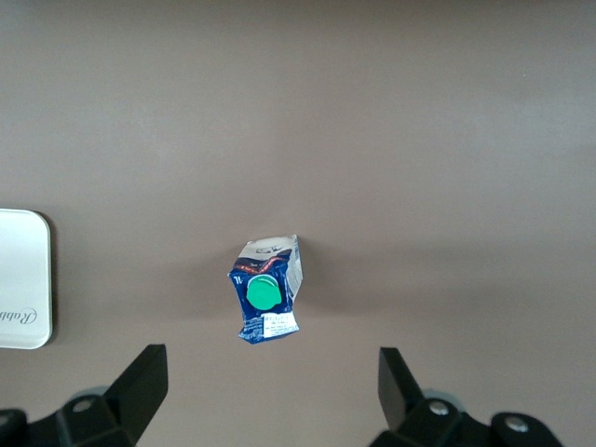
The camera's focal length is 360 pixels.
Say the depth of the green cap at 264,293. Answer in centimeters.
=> 34.9 cm.
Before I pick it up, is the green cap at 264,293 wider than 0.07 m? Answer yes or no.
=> No.
